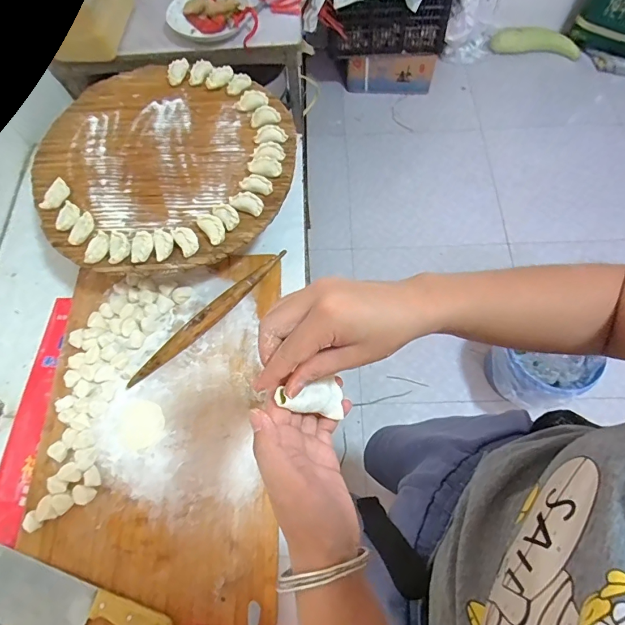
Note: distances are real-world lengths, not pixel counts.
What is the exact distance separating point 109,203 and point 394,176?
136.2 centimetres

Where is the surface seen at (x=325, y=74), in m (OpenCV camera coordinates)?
(0.066, -1.181, 2.034)

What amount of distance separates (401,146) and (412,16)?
19.47 inches

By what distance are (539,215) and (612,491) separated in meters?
1.619

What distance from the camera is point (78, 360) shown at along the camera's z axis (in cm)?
66.8

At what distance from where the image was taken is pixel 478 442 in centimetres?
44.3

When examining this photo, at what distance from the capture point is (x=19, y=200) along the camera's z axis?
0.857 m

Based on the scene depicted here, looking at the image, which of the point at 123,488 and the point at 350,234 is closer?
the point at 123,488

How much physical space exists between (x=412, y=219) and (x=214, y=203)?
1.122 meters

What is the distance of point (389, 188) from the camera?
1754mm

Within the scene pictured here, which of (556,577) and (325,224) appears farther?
(325,224)

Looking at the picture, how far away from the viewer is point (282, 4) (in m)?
1.045

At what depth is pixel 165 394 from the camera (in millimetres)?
657

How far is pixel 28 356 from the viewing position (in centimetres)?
72.0

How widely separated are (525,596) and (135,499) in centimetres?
54.0

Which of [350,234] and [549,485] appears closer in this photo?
[549,485]

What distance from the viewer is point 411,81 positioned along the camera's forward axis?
6.386 feet

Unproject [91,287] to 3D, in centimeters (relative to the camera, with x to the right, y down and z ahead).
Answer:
(-40.3, -4.6, 75.0)

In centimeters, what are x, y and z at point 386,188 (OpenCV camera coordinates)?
(31.9, -53.2, 175.6)

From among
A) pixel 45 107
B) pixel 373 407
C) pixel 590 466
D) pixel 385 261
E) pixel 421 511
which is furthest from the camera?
pixel 385 261

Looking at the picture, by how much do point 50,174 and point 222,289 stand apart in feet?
1.223

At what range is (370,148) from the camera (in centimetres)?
183.9

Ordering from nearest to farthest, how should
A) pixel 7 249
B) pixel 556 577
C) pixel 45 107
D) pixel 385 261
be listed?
pixel 556 577, pixel 7 249, pixel 45 107, pixel 385 261
